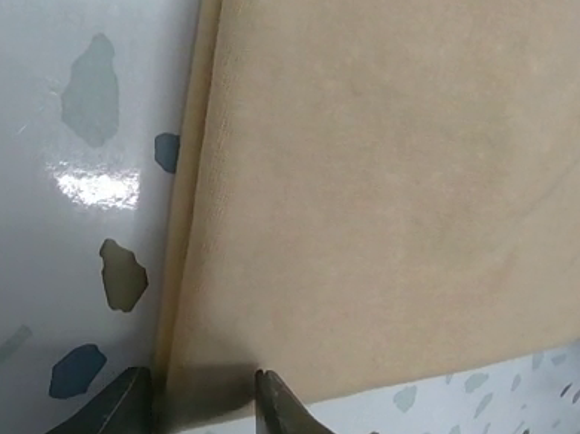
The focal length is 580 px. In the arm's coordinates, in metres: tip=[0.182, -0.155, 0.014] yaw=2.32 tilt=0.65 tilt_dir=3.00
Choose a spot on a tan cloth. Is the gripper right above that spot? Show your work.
Tan cloth: at (452, 109)
Where the gripper would land: (198, 377)
Error right in the image ~ 0.079 m
Error up in the image ~ 0.062 m
Image right, in the arm's axes = (cos(yaw), sin(yaw)) = (cos(2.32), sin(2.32)) = (-0.681, 0.732)
Image up, in the arm's axes = (-sin(yaw), cos(yaw)) = (-0.732, -0.681)
Move = error right * image right + error up * image up = 0.079 * (-0.681, 0.732) + 0.062 * (-0.732, -0.681) = (-0.099, 0.016) m
Goal = tip + move = (0.182, -0.155) + (-0.099, 0.016) = (0.083, -0.139) m
Length of the move = sqrt((-0.099)**2 + 0.016**2) = 0.100 m
Lined up (within 0.02 m)? 0.100 >= 0.02, so no
